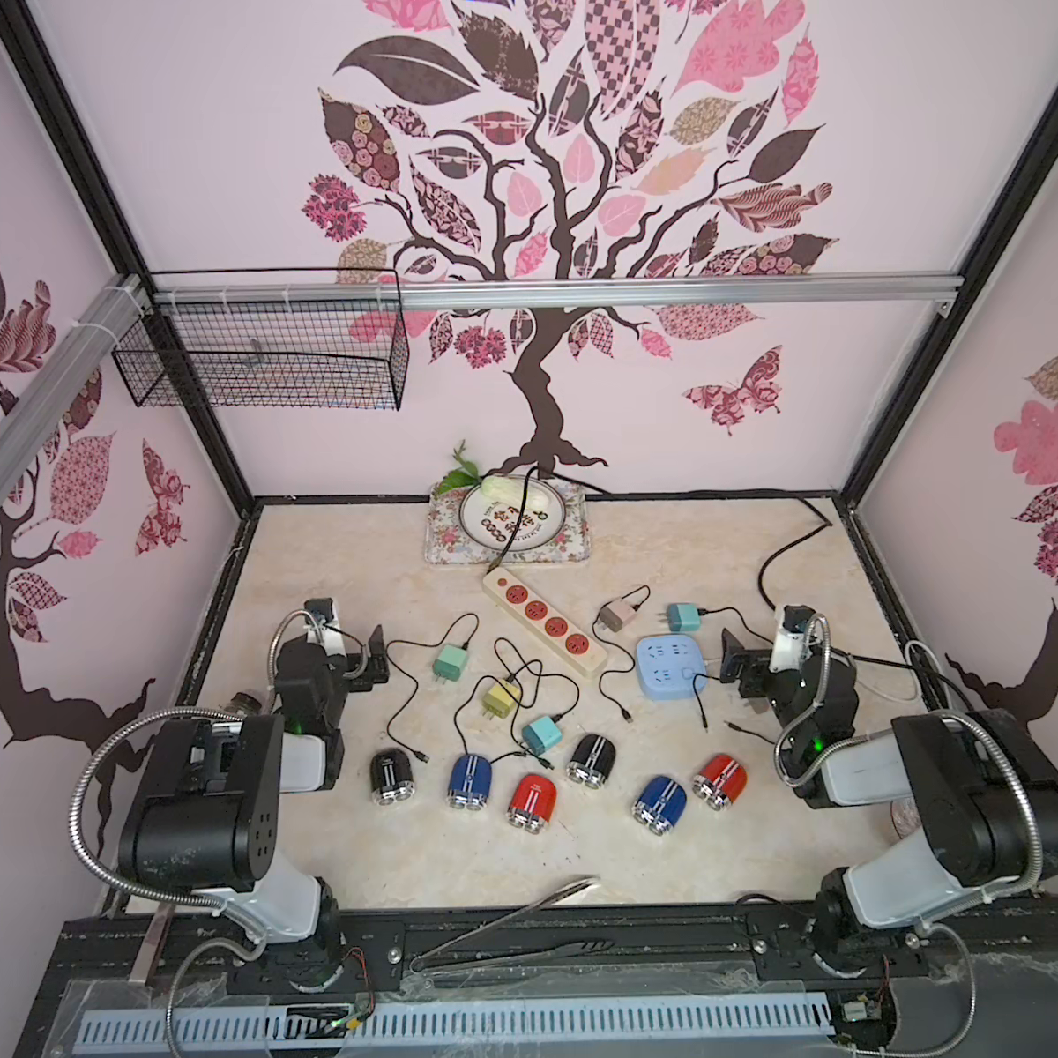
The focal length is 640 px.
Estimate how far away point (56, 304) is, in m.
0.756
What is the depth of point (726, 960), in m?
0.752
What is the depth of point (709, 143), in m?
0.814
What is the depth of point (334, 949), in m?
0.677
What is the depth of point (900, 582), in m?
1.154
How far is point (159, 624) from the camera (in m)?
0.972
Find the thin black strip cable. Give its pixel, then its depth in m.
(591, 493), 1.252 m
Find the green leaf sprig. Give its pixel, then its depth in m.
(467, 476), 1.211 m
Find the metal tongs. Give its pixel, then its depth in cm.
(555, 896), 78.9 cm
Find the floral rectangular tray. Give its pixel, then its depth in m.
(446, 541), 1.159 m
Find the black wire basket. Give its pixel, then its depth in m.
(249, 339), 0.956 m
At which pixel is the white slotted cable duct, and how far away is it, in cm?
(670, 1013), 71.9 cm
